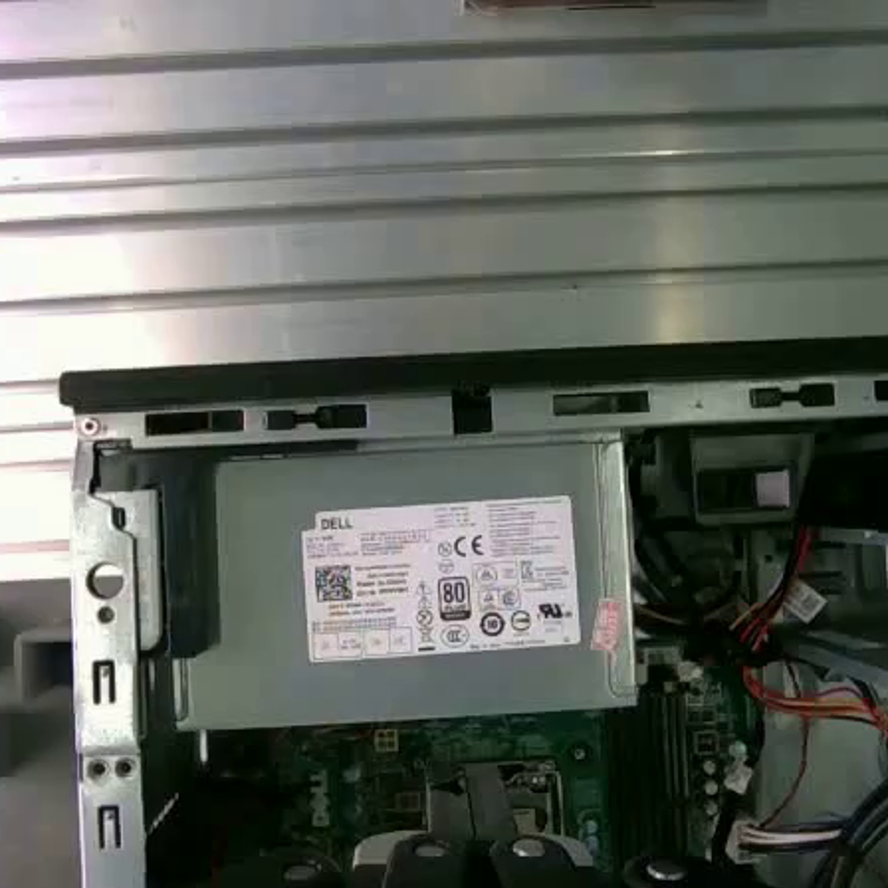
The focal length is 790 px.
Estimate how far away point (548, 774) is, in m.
0.357
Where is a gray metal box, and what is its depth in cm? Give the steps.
Location: (256, 678)
Opposite edges: (219, 593), (629, 571)
Size in the image = √((629 - 219)² + (593 - 571)²) = 411 px
True size ≈ 11.7 cm
Depth = focal length · true size / size in the image = 790 · 11.7 / 411 = 22.5 cm
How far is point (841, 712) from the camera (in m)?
0.322
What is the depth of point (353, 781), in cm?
35.6
